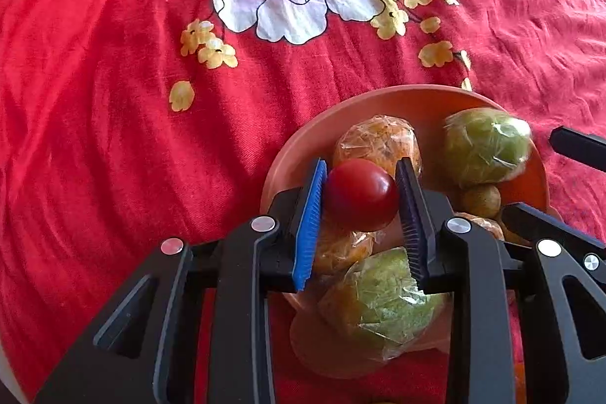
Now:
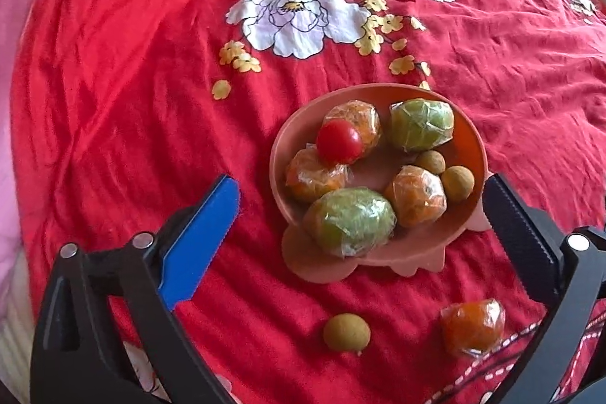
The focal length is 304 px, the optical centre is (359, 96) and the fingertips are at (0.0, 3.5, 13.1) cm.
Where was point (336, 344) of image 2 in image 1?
out of view
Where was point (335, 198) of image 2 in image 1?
[368, 285]
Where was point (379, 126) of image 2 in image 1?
[419, 153]
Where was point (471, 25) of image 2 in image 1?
[509, 2]
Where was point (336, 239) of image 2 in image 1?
[376, 347]
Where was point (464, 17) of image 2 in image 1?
out of view
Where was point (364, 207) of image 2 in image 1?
[412, 298]
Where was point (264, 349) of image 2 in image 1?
out of view
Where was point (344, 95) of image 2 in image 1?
[365, 104]
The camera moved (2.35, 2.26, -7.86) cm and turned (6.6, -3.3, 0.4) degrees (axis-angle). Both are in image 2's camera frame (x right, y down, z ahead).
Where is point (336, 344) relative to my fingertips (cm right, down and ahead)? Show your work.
Same point in image 1: out of view, so can't triangulate
Depth by eye ≈ 12.8 cm
Right of the camera ≈ -1.3 cm
Down from the camera ≈ 13.9 cm
From the fingertips = (right, down, depth) - fingertips = (-1.3, 13.9, 12.8) - (0.0, 3.5, 13.1) = (-1.3, 10.4, -0.3) cm
Would closing now pinch that exact spot? no
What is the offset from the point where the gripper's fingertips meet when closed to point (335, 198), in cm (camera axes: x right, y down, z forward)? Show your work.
Same point in image 1: (368, 285)
Lens distortion: too large to triangulate
Depth by eye ≈ 16.6 cm
Right of the camera ≈ -1.4 cm
Down from the camera ≈ 5.8 cm
From the fingertips = (right, down, depth) - fingertips = (-1.4, 5.8, 16.6) - (0.0, 3.5, 13.1) = (-1.4, 2.3, 3.5) cm
Would closing now pinch that exact spot? no
